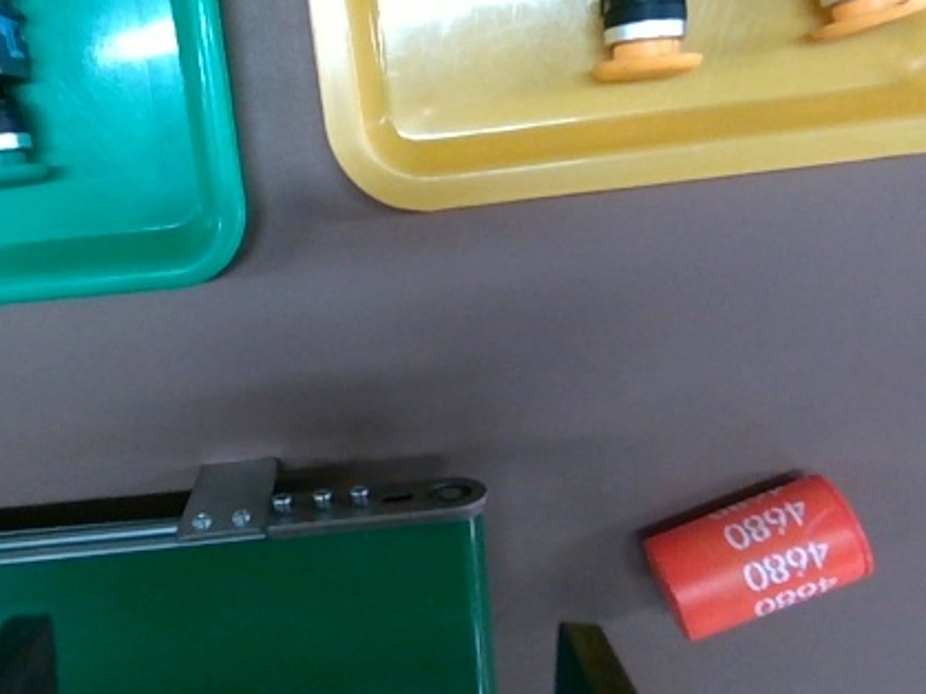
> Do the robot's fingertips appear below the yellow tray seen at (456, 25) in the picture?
yes
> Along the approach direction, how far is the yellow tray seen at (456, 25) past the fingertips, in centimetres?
18.6cm
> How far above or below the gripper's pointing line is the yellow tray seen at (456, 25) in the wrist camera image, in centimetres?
up by 15.9cm
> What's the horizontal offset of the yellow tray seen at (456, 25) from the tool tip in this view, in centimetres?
right by 4.6cm
